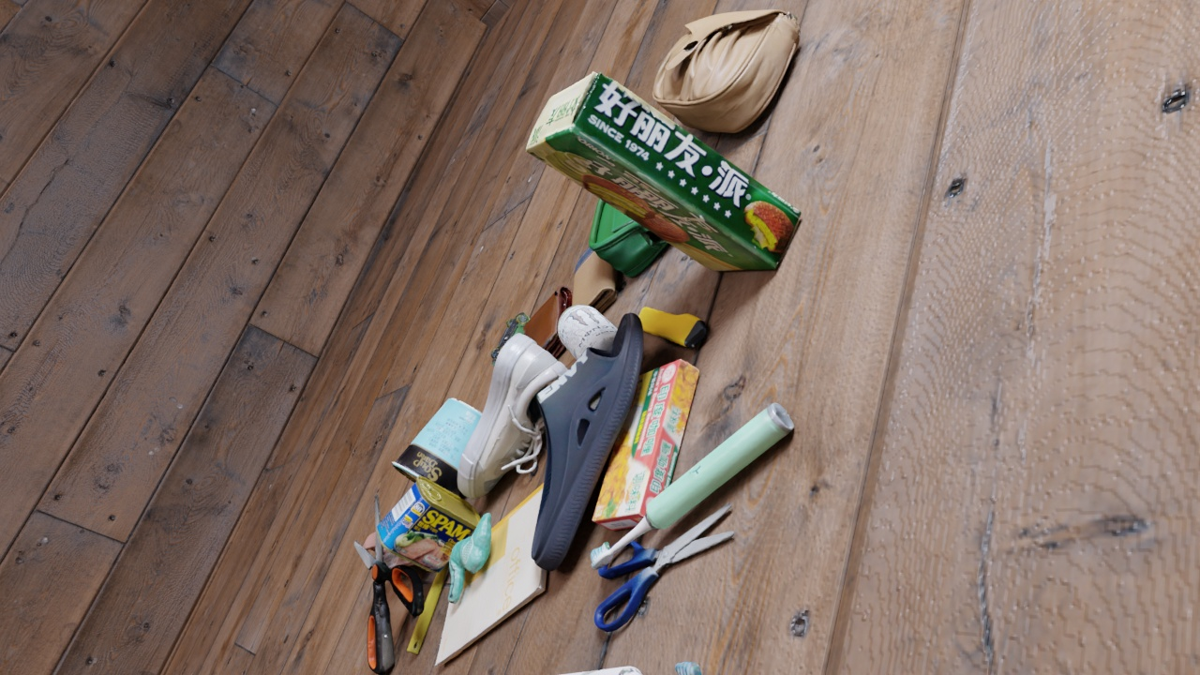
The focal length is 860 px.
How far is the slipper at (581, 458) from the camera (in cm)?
84.8
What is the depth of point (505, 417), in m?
0.99
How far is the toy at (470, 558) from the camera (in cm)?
99.3
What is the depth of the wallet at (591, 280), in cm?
111.5
